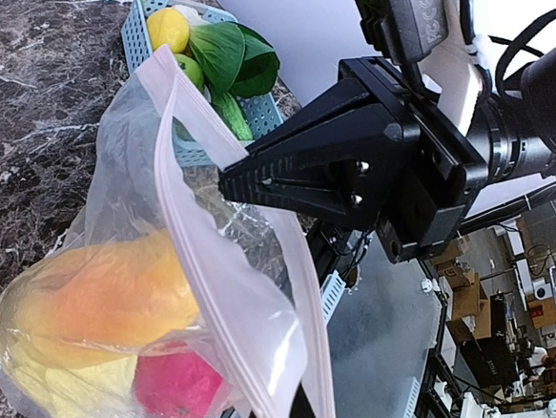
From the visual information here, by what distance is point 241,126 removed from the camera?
450mm

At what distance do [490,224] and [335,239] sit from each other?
0.439m

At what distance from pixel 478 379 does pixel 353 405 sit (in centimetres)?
369.4

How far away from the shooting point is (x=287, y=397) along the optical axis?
0.236 ft

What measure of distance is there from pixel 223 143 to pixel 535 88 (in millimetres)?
156

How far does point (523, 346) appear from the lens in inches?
109.83

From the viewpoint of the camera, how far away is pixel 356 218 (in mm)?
161

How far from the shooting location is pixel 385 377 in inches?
23.38

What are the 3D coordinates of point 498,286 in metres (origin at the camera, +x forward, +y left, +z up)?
(3.616, -2.955, -1.027)

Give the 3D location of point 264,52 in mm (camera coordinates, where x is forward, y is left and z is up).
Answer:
(384, 17, 199)

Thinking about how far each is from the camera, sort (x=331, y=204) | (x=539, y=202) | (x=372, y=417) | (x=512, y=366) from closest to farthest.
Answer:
(x=331, y=204), (x=372, y=417), (x=539, y=202), (x=512, y=366)

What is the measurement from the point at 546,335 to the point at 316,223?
182.37 inches

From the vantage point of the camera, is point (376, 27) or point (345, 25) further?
point (345, 25)

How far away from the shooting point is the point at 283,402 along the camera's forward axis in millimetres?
70

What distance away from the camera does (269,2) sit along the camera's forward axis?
27.23 inches

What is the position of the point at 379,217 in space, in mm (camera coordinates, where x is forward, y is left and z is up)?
(159, -51, -4)

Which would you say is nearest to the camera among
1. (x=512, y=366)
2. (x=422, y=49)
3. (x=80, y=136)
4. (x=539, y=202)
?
(x=422, y=49)

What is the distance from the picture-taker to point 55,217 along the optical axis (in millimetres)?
301

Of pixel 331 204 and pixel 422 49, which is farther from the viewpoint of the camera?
pixel 331 204

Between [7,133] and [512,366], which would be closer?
[7,133]

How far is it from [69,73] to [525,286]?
41.08 inches

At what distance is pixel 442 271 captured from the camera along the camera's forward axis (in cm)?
303.0

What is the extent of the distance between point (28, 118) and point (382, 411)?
770 millimetres
